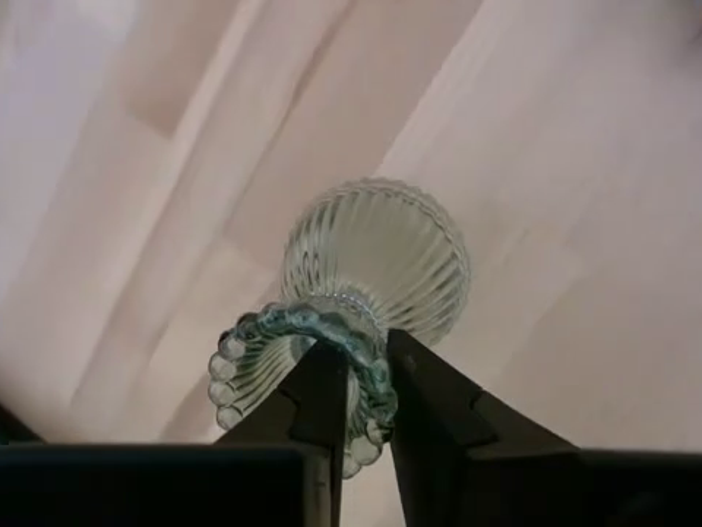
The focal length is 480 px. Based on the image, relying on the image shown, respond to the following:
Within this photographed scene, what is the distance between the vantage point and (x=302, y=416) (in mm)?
65

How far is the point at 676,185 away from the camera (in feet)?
0.626

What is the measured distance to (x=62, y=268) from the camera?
244 mm

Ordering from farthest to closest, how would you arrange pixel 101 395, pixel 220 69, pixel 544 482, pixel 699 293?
pixel 101 395 → pixel 220 69 → pixel 699 293 → pixel 544 482

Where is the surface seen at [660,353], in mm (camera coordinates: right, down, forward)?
(124, 36, 198)

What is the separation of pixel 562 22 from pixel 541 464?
198mm

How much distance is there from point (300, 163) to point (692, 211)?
0.158 metres

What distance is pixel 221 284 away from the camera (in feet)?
0.750

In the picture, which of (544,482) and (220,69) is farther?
(220,69)

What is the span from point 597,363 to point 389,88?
0.145 m

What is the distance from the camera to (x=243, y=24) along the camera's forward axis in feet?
0.700

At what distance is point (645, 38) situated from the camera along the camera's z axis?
7.37 inches

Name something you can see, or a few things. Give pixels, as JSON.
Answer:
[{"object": "clear ribbed glass holder", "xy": [379, 256]}]

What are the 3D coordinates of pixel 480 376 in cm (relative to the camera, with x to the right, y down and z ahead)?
(5.6, 5.0, 21.1)

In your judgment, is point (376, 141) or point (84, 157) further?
point (84, 157)

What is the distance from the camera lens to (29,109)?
0.779 ft

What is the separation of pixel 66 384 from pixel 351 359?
0.229 m

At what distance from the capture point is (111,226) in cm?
23.6
